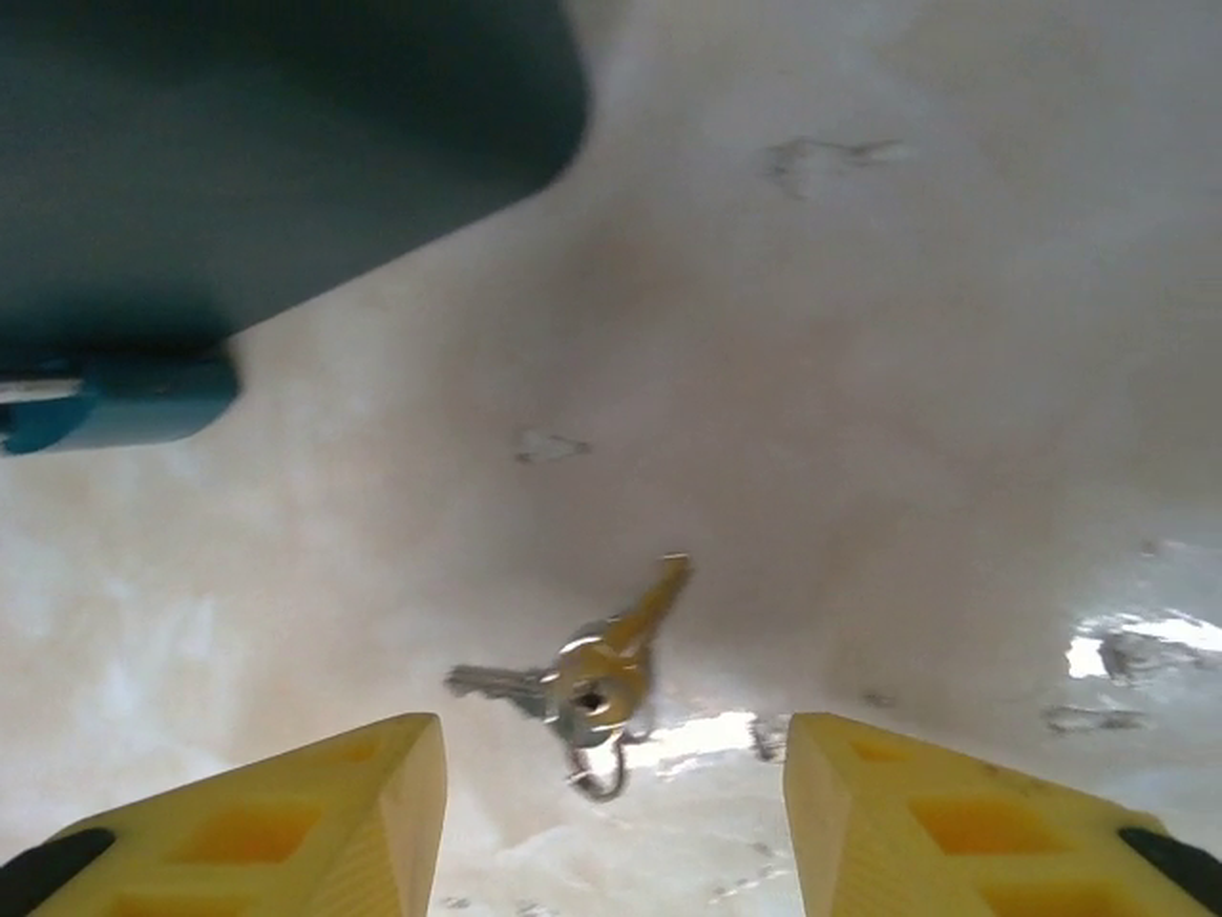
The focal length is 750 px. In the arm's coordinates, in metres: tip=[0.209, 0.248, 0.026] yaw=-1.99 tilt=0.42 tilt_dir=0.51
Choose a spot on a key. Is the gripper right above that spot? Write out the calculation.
Key: pixel (608, 663)
Spot straight below the gripper: (660, 678)
Offset right in the image: about -0.008 m
Offset up in the image: about 0.001 m
Image right, in the arm's axes = (cos(yaw), sin(yaw)) = (cos(-1.99), sin(-1.99)) = (-0.407, -0.913)
Image up, in the arm's axes = (-sin(yaw), cos(yaw)) = (0.913, -0.407)
Move = offset right * image right + offset up * image up = -0.008 * (-0.407, -0.913) + 0.001 * (0.913, -0.407) = (0.004, 0.007) m
New position = tip + move = (0.209, 0.248) + (0.004, 0.007) = (0.213, 0.255) m
Length of the move = sqrt(0.004^2 + 0.007^2) = 0.008 m
Lined up (within 0.02 m)? 0.008 < 0.02, so yes
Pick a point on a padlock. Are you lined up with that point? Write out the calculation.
Padlock: pixel (119, 394)
Spot straight below the gripper: (660, 678)
Offset right in the image: about -0.075 m
Offset up in the image: about 0.042 m
Image right, in the arm's axes = (cos(yaw), sin(yaw)) = (cos(-1.99), sin(-1.99)) = (-0.407, -0.913)
Image up, in the arm's axes = (-sin(yaw), cos(yaw)) = (0.913, -0.407)
Move = offset right * image right + offset up * image up = -0.075 * (-0.407, -0.913) + 0.042 * (0.913, -0.407) = (0.069, 0.051) m
New position = tip + move = (0.209, 0.248) + (0.069, 0.051) = (0.278, 0.299) m
Length of the move = sqrt(0.069^2 + 0.051^2) = 0.086 m
Lined up (within 0.02 m)? 0.086 >= 0.02, so no
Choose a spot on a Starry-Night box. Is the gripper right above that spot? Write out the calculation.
Starry-Night box: pixel (268, 134)
Spot straight below the gripper: (660, 678)
Offset right in the image: about -0.021 m
Offset up in the image: about 0.069 m
Image right, in the arm's axes = (cos(yaw), sin(yaw)) = (cos(-1.99), sin(-1.99)) = (-0.407, -0.913)
Image up, in the arm's axes = (-sin(yaw), cos(yaw)) = (0.913, -0.407)
Move = offset right * image right + offset up * image up = -0.021 * (-0.407, -0.913) + 0.069 * (0.913, -0.407) = (0.072, -0.009) m
New position = tip + move = (0.209, 0.248) + (0.072, -0.009) = (0.281, 0.239) m
Length of the move = sqrt(0.072^2 + (-0.009)^2) = 0.073 m
Lined up (within 0.02 m)? 0.073 >= 0.02, so no
